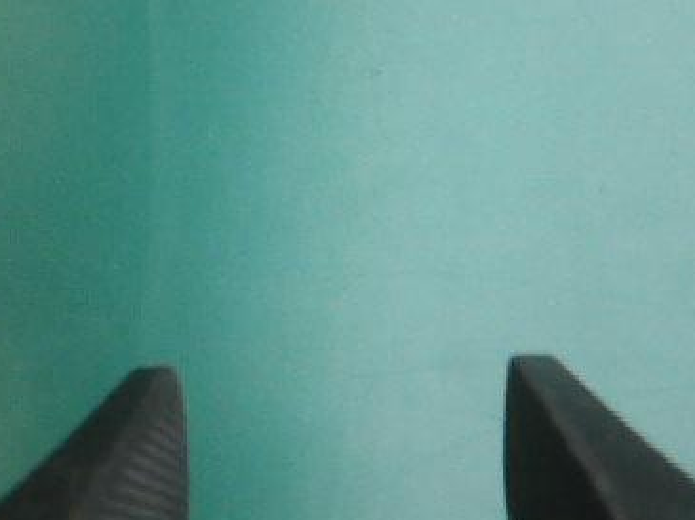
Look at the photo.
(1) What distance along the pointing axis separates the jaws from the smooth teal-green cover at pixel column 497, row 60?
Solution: 23.6 cm.
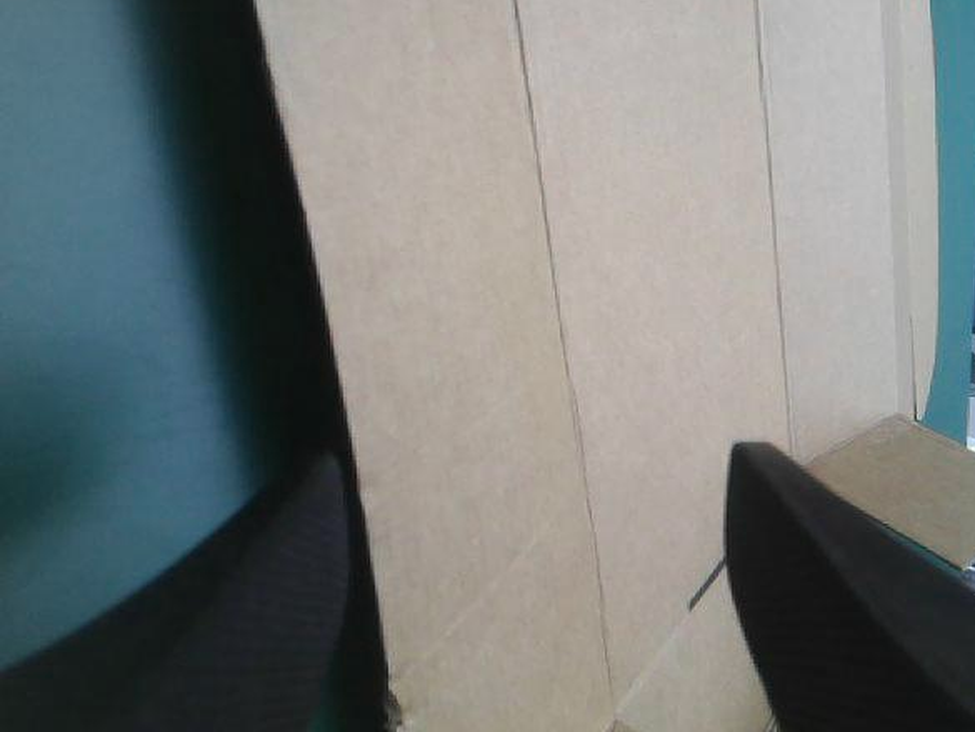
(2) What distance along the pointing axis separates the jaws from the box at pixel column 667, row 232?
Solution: 17.9 cm.
